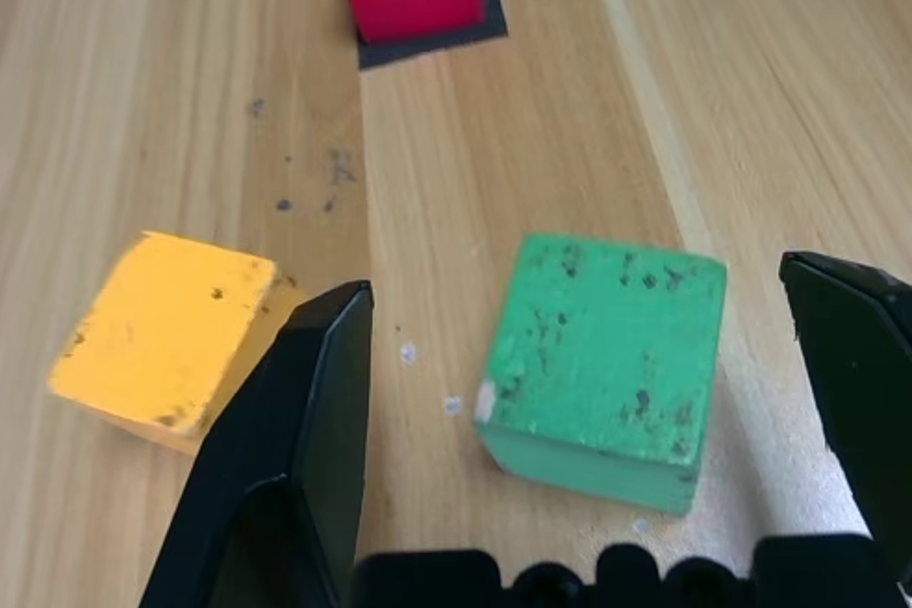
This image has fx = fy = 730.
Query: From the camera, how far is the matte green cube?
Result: 12.8 cm.
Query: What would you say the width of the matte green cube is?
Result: 3.9 cm.
